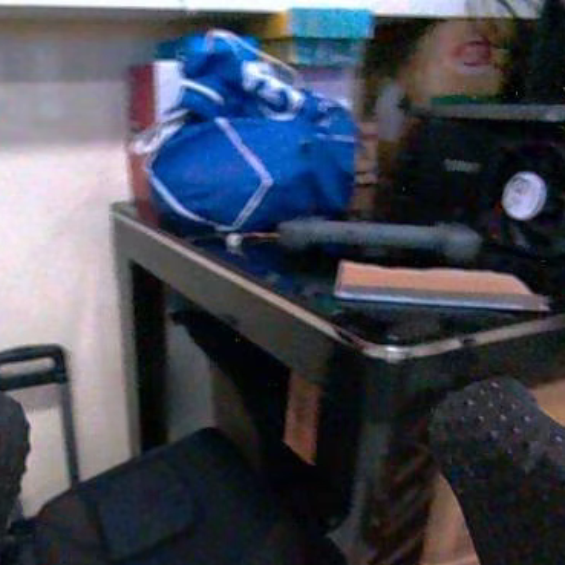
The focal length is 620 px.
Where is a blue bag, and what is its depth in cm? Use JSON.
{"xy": [242, 144], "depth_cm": 73.1}
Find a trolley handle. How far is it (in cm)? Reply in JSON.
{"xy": [28, 375], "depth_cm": 100.6}
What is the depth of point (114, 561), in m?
0.83
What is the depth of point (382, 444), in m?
0.47
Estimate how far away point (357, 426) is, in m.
0.47
